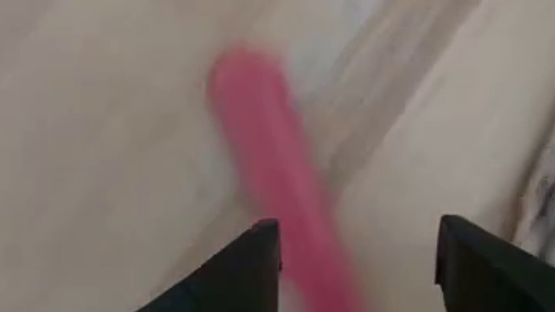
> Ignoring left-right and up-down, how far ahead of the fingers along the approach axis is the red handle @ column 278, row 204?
0.025 metres
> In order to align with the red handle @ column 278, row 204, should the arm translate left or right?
left
